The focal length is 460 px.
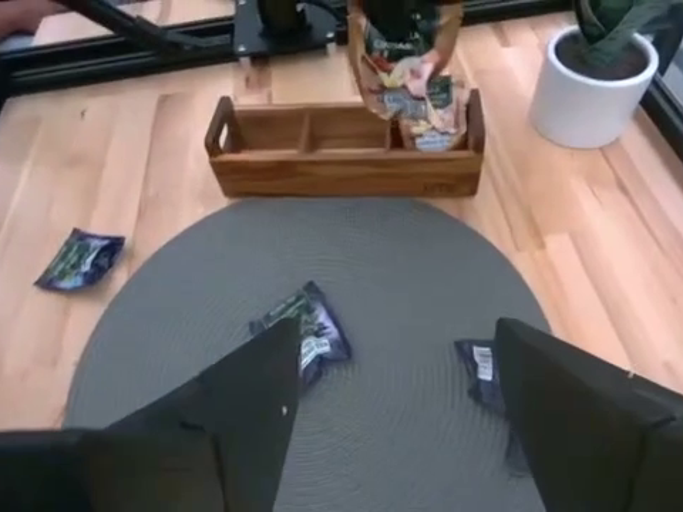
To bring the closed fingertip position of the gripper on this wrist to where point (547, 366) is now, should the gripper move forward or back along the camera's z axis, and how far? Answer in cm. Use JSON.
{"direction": "back", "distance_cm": 2.8}

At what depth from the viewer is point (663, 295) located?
353mm

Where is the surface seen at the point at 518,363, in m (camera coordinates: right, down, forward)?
(0.036, 0.022, 0.092)

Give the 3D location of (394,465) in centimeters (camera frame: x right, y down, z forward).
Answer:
(3.6, 14.1, 30.7)

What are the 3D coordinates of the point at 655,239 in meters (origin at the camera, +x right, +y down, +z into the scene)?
(0.268, -0.014, 0.380)

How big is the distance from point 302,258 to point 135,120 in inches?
11.40

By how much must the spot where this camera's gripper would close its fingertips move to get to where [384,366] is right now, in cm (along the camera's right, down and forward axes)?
(1.8, 6.4, 23.7)

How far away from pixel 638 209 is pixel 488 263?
150 millimetres

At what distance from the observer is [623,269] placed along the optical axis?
36.9 centimetres

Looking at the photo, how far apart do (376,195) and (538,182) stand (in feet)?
0.505

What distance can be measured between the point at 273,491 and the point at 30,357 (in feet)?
1.274

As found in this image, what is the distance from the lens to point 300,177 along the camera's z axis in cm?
42.2

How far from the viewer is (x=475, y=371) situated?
319 mm

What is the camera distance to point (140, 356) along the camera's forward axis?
373mm

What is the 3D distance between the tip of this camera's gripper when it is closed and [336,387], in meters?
0.245

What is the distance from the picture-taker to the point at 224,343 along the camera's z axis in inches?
14.59

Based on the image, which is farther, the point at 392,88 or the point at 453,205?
the point at 453,205

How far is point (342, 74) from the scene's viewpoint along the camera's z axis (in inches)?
21.52

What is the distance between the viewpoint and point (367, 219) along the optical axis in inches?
16.64

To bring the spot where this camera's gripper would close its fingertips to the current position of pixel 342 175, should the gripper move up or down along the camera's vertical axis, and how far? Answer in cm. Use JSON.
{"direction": "up", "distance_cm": 9.2}

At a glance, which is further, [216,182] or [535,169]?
[216,182]

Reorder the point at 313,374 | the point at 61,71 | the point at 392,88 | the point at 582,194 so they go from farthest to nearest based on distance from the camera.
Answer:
1. the point at 61,71
2. the point at 582,194
3. the point at 313,374
4. the point at 392,88

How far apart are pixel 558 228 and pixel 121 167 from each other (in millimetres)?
443

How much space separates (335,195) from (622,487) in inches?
15.33

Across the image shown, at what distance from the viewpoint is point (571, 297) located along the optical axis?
36.0 centimetres

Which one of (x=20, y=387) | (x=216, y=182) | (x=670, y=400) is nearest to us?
(x=670, y=400)

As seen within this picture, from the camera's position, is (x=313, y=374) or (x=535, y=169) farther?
(x=535, y=169)
